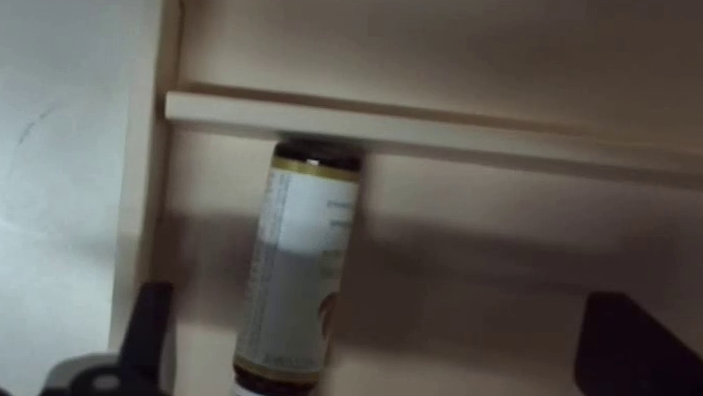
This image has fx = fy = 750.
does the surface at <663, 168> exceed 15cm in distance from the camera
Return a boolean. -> true
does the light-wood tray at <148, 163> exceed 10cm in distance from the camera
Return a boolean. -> true
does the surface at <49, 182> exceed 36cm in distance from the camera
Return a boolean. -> false
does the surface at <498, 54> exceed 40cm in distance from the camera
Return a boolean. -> false
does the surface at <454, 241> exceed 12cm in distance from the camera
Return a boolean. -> true
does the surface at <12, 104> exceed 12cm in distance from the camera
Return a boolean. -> true
